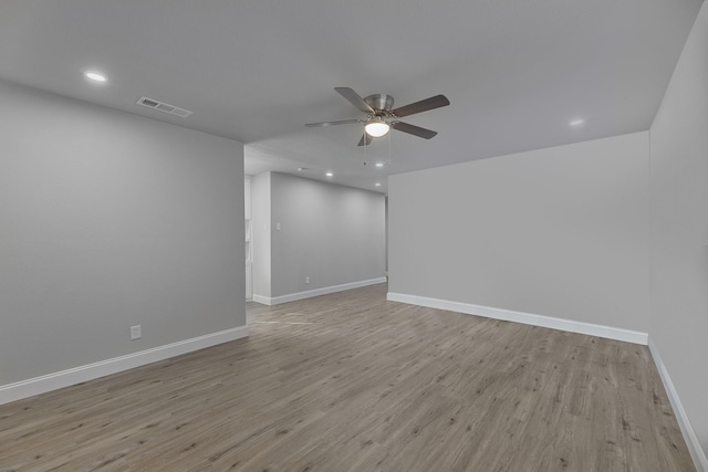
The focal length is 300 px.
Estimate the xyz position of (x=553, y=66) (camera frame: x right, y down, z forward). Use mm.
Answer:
(1470, -1246, 2205)

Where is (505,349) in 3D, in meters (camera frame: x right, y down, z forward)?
(1.76, 1.33, 3.49)

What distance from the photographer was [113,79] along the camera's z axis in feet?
7.80

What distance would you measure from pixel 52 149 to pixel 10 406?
2126mm

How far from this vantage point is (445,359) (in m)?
3.22

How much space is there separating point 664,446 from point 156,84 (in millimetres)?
4474

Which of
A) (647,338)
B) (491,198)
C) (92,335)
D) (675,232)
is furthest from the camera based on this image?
(491,198)

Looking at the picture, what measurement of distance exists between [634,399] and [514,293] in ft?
7.14

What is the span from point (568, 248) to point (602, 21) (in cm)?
309

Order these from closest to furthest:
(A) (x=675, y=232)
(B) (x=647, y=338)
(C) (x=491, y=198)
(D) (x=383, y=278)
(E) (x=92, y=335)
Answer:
(A) (x=675, y=232), (E) (x=92, y=335), (B) (x=647, y=338), (C) (x=491, y=198), (D) (x=383, y=278)

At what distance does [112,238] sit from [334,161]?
10.2 feet

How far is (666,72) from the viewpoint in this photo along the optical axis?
2.29 meters

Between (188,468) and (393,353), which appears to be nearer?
(188,468)

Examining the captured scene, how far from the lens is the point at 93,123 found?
2.84 m

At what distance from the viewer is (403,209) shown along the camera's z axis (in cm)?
591

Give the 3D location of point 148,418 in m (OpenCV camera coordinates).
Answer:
(-1.52, 1.35, 2.22)

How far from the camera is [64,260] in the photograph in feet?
8.86

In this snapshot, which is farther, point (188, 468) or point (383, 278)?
point (383, 278)

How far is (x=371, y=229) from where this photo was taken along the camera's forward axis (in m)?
7.93

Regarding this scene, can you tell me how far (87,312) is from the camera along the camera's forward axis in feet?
9.23

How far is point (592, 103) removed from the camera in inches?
111

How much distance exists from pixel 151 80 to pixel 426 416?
338cm

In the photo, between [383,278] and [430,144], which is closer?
[430,144]
